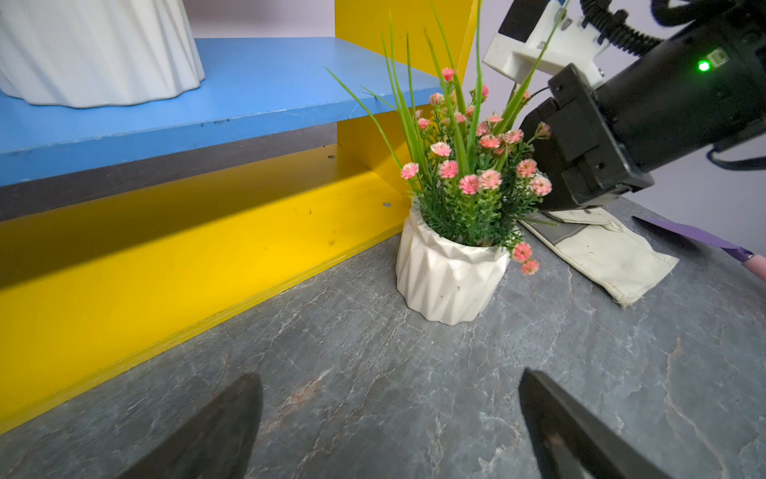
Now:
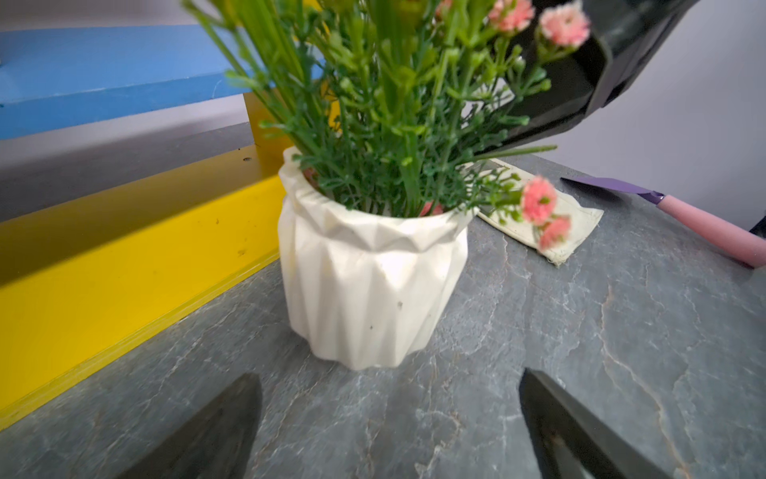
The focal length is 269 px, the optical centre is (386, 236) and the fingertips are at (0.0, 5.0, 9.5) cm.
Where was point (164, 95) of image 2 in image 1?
[319, 115]
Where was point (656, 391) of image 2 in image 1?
[720, 452]
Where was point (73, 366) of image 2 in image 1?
[211, 314]
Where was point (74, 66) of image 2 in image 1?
[253, 85]
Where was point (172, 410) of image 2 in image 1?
[280, 365]
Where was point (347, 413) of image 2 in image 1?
[420, 401]
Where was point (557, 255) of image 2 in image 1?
[625, 296]
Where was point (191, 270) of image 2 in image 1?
[292, 252]
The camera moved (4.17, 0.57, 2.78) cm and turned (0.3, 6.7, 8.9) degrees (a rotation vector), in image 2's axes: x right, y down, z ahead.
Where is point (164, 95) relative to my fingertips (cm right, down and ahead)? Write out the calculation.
Same point in image 1: (319, 115)
Lens distortion: small
Corrected for the turn = (319, 115) rotated by (-0.3, -6.7, -8.9) degrees = (266, 126)
Shift in x = 266 − 164 = 102 px
Pixels from centre = 266 − 386 = -120 px
Depth = (focal length × move right − pixels from centre × move ahead) ÷ shift = (269 × 4.17 − (-120) × 2.78) ÷ 102 = (1121.73 − (-333.6)) ÷ 102 = 1455.33 ÷ 102 = 14.3 cm
Right of the camera ≈ -11.9 cm
Down from the camera ≈ -7.0 cm
Offset = (right, down, depth) − fingertips = (-11.9, -7.0, 14.3) − (0.0, 5.0, 9.5) = (-11.9, -12.0, 4.8) cm
Between the fingers? no
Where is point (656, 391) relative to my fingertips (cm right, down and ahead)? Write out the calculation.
Same point in image 1: (720, 452)
Lens distortion: small, but non-square pixels can throw off triangulation
Depth ≈ 18.4 cm
Right of the camera ≈ 18.5 cm
Down from the camera ≈ 10.0 cm
Offset = (right, down, depth) − fingertips = (18.5, 10.0, 18.4) − (0.0, 5.0, 9.5) = (18.5, 5.0, 8.9) cm
Between the fingers? no
